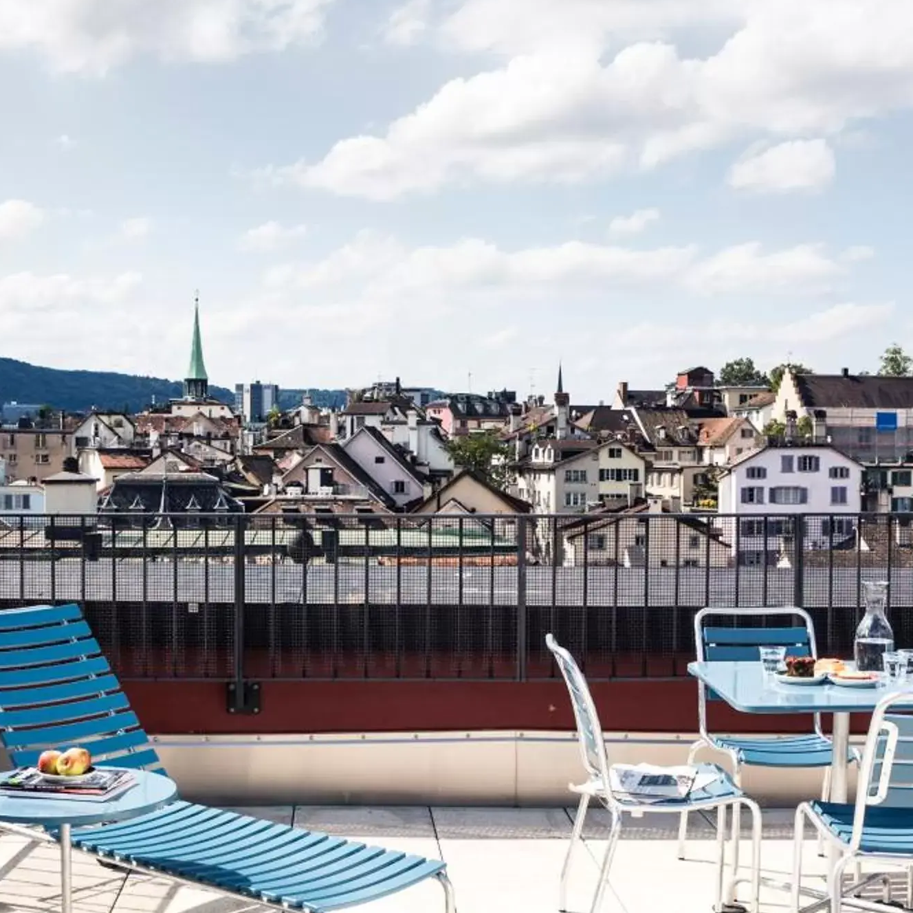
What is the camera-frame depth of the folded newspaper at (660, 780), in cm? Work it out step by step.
Edges: (615, 776), (722, 778)
True size parallel to the image plane ≈ 34.8 cm
Size in pixels = √((722 - 615)² + (778 - 776)²) = 107 px
Focal length ≈ 1490 px
Depth = focal length × true size / size in pixels = 1490 × 34.8 / 107 = 484.6 cm
